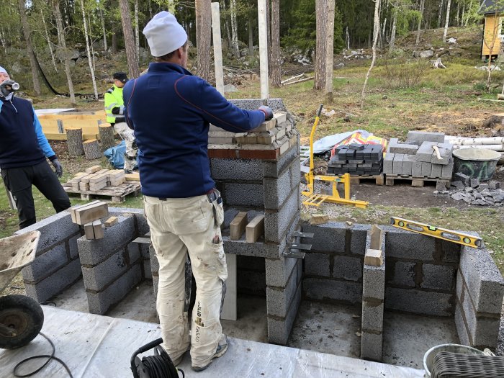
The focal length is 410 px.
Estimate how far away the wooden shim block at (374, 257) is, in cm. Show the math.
Opposite edges: (364, 257), (382, 257)
True size ≈ 14.2 cm
Apparent size = 382 − 364 = 18 px
Depth = focal length × true size ÷ apparent size = 410 × 14.2 ÷ 18 = 323.4 cm
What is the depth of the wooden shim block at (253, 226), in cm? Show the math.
Opposite edges: (256, 215), (254, 242)
True size ≈ 22.4 cm
Apparent size = √((256 − 254)² + (242 − 215)²) = 27 px
Depth = focal length × true size ÷ apparent size = 410 × 22.4 ÷ 27 = 340.1 cm
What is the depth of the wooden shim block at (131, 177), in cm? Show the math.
Opposite edges: (124, 176), (139, 177)
True size ≈ 31.9 cm
Apparent size = √((139 − 124)² + (177 − 176)²) = 15 px
Depth = focal length × true size ÷ apparent size = 410 × 31.9 ÷ 15 = 871.9 cm
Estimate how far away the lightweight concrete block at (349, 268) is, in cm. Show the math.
Opposite edges: (332, 268), (362, 268)
True size ≈ 28.5 cm
Apparent size = 362 − 332 = 30 px
Depth = focal length × true size ÷ apparent size = 410 × 28.5 ÷ 30 = 389.5 cm
